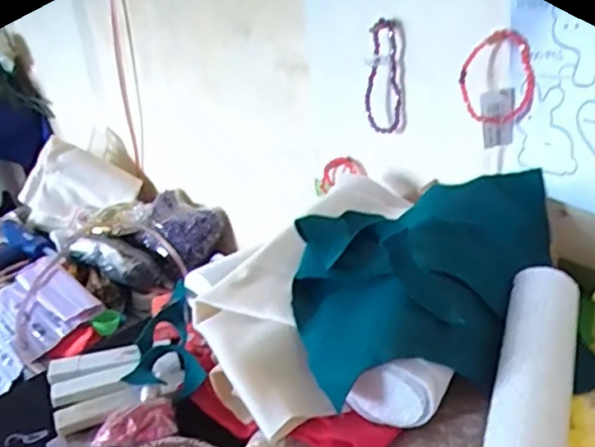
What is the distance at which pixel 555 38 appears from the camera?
524mm

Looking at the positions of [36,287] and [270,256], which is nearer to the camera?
[270,256]

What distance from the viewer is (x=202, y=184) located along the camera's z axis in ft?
3.719

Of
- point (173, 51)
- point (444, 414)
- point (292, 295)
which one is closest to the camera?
point (444, 414)

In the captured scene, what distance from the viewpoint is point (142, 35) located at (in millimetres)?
1122

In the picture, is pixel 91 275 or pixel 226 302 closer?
pixel 226 302

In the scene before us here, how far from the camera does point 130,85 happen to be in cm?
113.2

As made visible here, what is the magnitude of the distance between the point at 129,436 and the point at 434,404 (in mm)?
253

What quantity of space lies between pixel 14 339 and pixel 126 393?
0.519m

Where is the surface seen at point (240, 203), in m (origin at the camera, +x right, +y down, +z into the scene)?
(-0.106, -0.037, 1.117)

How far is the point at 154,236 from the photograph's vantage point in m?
1.074

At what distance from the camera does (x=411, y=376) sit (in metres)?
0.401

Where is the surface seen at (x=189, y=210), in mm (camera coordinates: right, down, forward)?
(-199, -24, 1099)

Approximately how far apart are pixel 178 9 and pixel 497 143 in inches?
26.07

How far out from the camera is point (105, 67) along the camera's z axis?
49.70 inches

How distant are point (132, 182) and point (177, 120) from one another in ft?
0.509

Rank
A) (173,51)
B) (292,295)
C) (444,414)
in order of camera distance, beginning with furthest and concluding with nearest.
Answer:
(173,51)
(292,295)
(444,414)

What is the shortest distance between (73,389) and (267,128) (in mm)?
577

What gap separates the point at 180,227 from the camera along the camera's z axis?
1086 millimetres

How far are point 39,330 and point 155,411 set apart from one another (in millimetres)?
535

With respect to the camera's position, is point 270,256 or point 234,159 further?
point 234,159

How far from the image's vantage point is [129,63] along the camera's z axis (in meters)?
1.104

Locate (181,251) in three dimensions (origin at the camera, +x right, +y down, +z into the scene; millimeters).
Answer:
(-211, 51, 1085)
